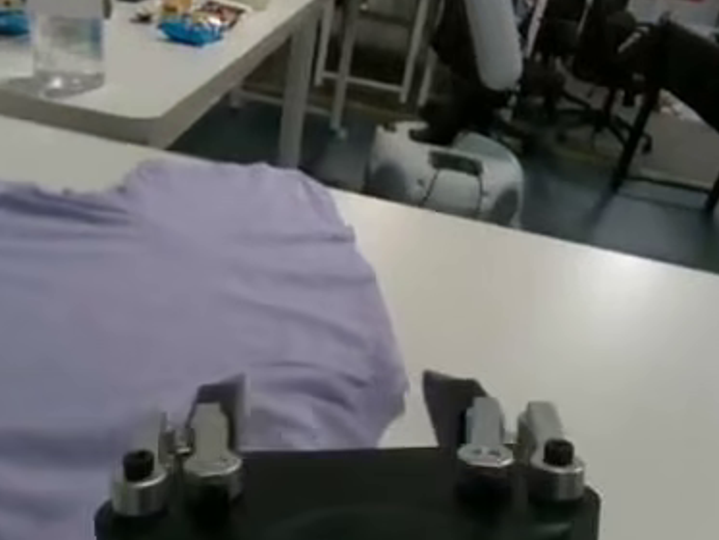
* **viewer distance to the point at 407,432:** 32.7 centimetres
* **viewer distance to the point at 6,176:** 47.0 centimetres
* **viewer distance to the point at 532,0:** 350.1 centimetres
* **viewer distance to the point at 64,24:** 61.7 centimetres
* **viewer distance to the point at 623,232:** 270.1 centimetres
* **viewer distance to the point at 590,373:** 39.9 centimetres
